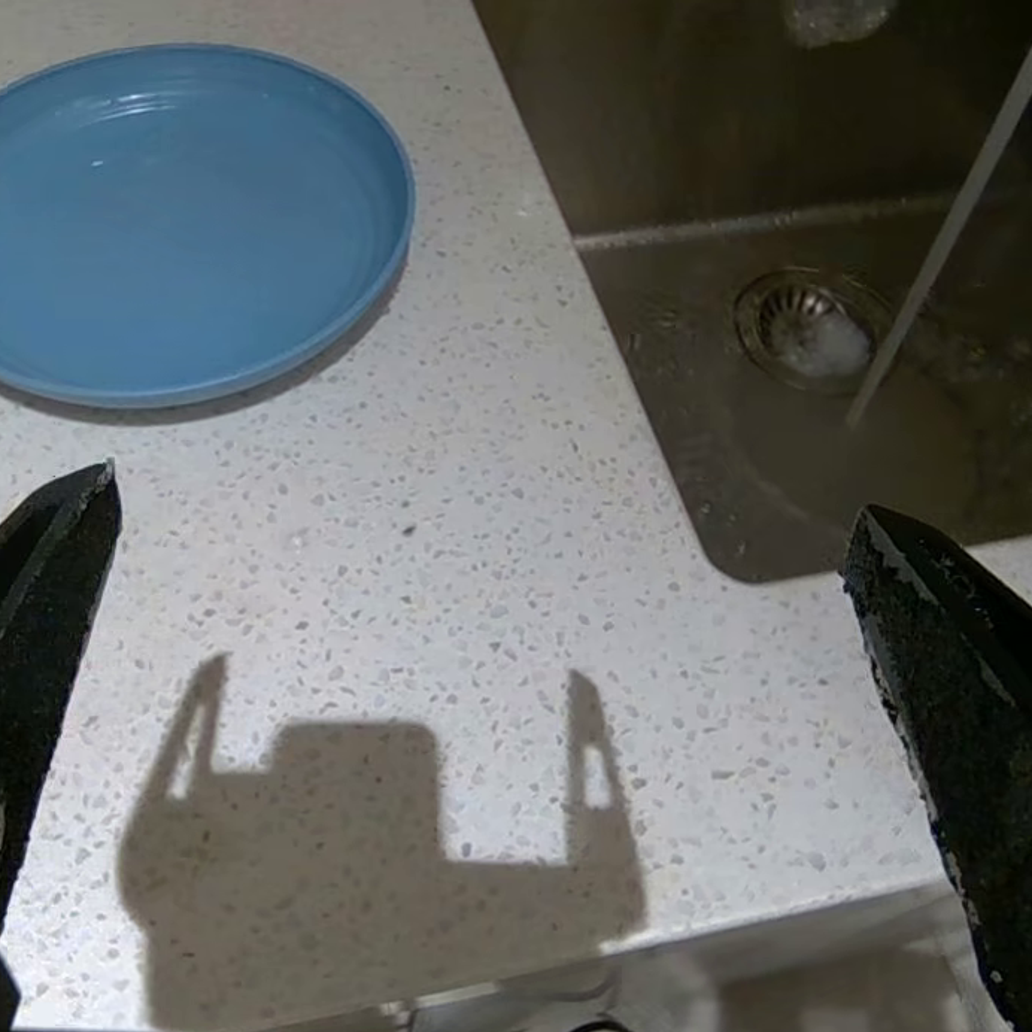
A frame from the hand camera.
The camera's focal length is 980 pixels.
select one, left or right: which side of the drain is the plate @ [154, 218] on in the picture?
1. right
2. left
2
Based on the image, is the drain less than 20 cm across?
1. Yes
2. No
1
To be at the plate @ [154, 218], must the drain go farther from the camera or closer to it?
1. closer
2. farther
1
